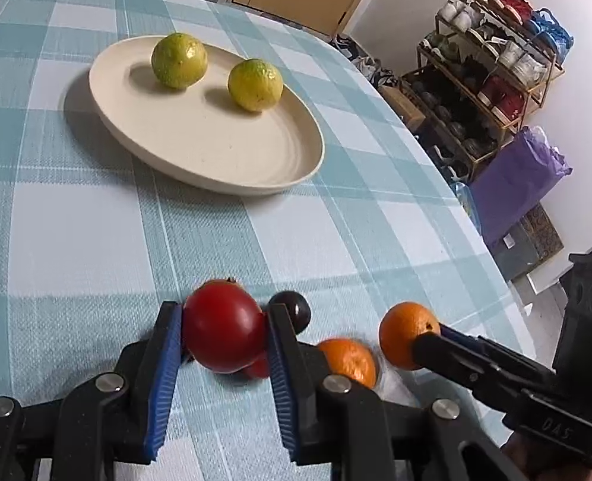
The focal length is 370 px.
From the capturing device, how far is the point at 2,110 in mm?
180

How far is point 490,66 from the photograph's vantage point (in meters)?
1.50

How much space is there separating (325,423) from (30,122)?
24.7 cm

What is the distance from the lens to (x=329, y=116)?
1.359 ft

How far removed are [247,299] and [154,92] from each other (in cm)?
22.5

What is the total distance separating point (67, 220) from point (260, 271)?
119 mm

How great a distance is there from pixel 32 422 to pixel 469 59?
205.9cm

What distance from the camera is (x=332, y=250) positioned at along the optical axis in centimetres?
27.4

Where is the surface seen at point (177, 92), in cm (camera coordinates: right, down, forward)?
(-9.8, -12.7, 28.2)

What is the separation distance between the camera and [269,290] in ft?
0.72

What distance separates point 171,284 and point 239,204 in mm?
84

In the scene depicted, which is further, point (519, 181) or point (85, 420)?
point (519, 181)

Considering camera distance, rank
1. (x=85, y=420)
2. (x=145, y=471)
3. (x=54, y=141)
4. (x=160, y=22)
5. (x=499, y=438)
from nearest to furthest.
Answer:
(x=85, y=420) → (x=145, y=471) → (x=54, y=141) → (x=499, y=438) → (x=160, y=22)

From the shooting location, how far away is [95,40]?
0.920 feet

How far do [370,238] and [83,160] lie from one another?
0.23 metres

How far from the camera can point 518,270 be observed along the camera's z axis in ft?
4.93

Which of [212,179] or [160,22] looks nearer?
[212,179]

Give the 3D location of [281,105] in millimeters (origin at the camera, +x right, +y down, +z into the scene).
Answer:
(-11, -129, 338)

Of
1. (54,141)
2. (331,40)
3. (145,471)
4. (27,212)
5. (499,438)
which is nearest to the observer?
(145,471)

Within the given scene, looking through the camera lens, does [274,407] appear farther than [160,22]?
No

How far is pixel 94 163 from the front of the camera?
20.2 cm

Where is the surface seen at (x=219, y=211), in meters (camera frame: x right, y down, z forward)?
(-0.050, -0.019, 0.236)

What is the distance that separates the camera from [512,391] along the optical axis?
0.15m
